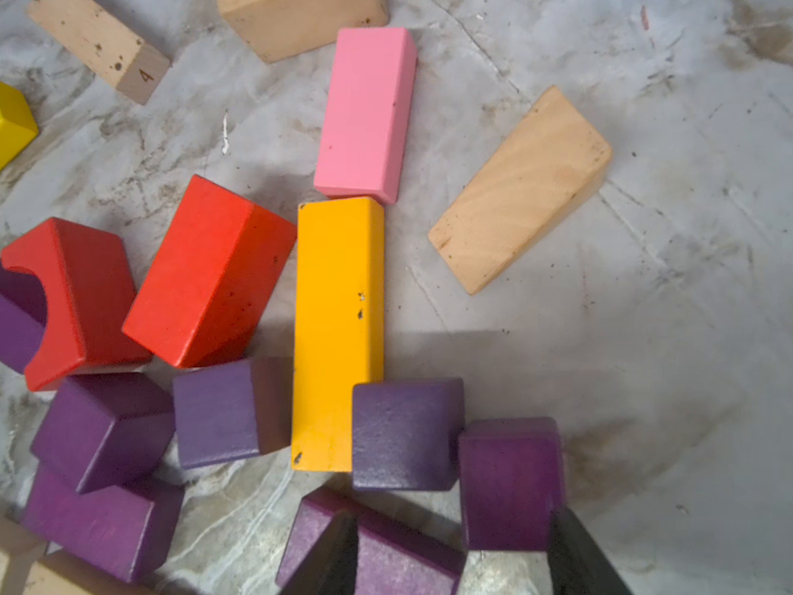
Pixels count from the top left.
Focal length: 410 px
Prompt: Side offset from my fingertips to the purple cube @ (511, 481) in cm?
Response: 1.5 cm right

Prompt: How far in front of the tool tip does the purple cube @ (511, 481) sit along the approach axis, ignoring sideways offset in cm?
Response: approximately 1.8 cm

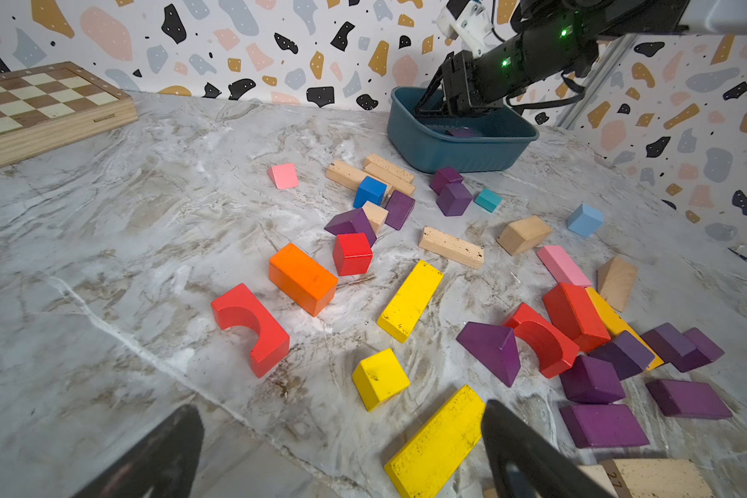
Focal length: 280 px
Prompt: Side offset from my fingertips to the natural-wood block @ (640, 478) in cm?
Response: 21.7 cm right

Prompt: How far in front of the tool tip does the natural-wood block @ (640, 478) sit along the approach axis, ignoring sideways offset in cm?
Response: approximately 5.1 cm

